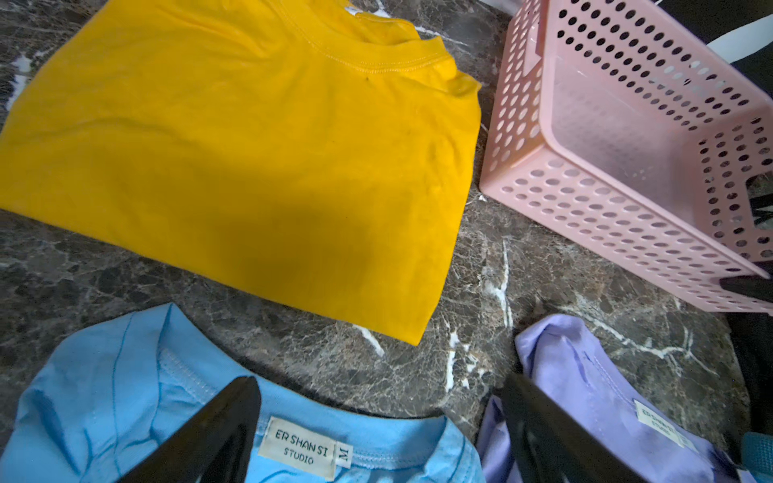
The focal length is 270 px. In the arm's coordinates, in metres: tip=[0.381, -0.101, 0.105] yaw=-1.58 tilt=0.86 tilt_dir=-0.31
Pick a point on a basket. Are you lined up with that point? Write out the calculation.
Basket: pixel (606, 217)
Spot straight below the gripper: (335, 365)
Offset right in the picture: about 0.201 m
Offset up in the picture: about 0.101 m
Picture right, in the arm's axes = (cos(yaw), sin(yaw)) = (cos(-1.58), sin(-1.58)) = (-0.009, -1.000)
Picture up, in the arm's axes = (-sin(yaw), cos(yaw)) = (1.000, -0.009)
Move = offset right * picture right + offset up * picture up = 0.201 * (-0.009, -1.000) + 0.101 * (1.000, -0.009) = (0.099, -0.202) m
Target = tip + move = (0.381, -0.101) + (0.099, -0.202) = (0.480, -0.303) m
Distance to move = sqrt(0.099^2 + (-0.202)^2) = 0.225 m
Lined up (within 0.02 m)? 0.225 >= 0.02, so no
